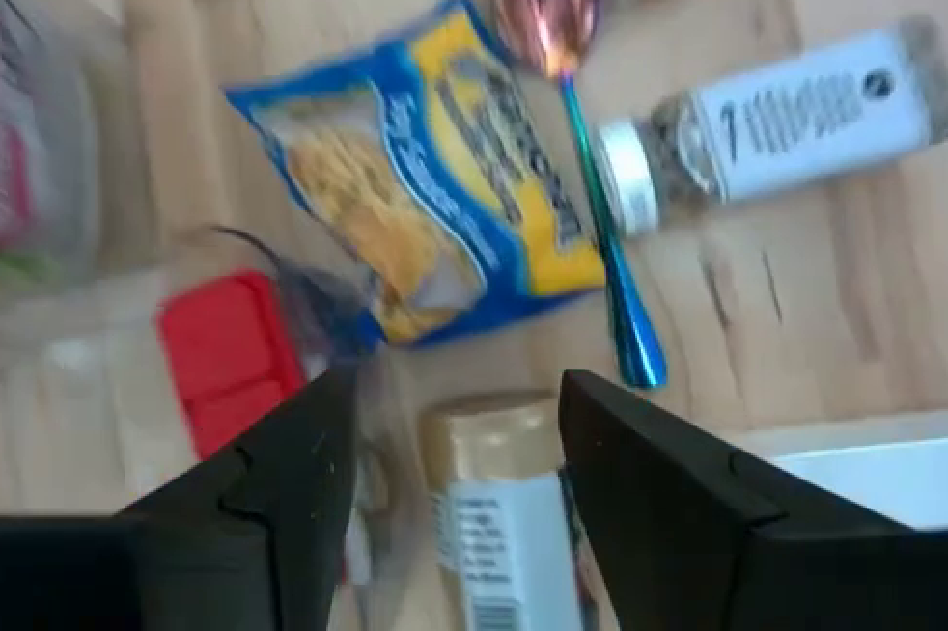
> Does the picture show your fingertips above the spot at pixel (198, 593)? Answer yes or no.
yes
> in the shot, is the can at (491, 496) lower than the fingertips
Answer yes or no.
yes
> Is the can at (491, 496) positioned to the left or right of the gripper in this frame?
right
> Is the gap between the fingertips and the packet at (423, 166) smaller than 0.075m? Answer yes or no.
no
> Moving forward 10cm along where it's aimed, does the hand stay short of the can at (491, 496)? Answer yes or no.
no
